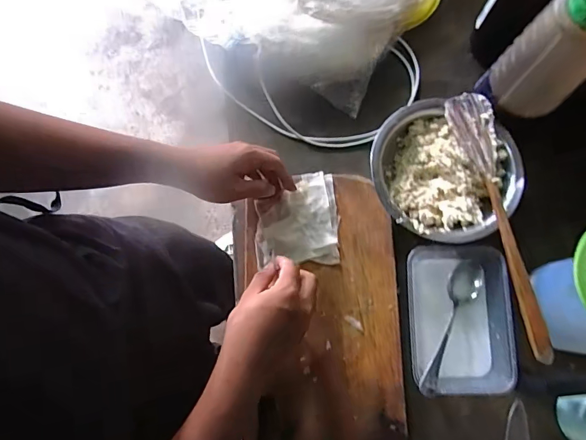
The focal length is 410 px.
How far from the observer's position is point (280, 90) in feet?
1.926

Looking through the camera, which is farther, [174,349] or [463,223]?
[463,223]

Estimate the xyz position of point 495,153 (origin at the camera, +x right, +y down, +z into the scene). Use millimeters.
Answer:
(252, -83, 512)

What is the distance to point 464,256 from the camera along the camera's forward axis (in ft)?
1.713

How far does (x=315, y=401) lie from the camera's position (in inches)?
19.38

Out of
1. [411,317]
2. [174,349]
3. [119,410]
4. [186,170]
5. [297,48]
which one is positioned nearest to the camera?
[119,410]

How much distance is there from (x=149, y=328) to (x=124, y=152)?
0.191m

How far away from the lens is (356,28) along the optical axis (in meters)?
0.582

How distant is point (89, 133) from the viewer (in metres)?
0.428

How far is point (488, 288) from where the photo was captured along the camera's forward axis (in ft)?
1.667

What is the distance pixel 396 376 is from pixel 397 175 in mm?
258

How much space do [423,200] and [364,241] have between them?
94 millimetres

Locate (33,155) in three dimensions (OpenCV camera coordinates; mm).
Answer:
(-262, -66, 417)

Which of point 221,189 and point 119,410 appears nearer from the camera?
point 119,410

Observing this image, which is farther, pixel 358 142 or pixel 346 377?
pixel 358 142

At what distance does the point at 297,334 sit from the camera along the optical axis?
1.348 feet

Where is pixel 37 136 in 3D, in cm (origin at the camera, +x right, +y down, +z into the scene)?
(-25.4, -8.3, 41.1)

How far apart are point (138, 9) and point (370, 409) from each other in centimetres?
163.9

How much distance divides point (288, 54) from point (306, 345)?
396mm

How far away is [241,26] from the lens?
59.5 centimetres

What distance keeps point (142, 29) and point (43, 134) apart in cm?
138.7

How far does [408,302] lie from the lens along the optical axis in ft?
1.694

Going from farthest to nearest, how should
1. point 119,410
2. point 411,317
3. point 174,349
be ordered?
point 411,317
point 174,349
point 119,410
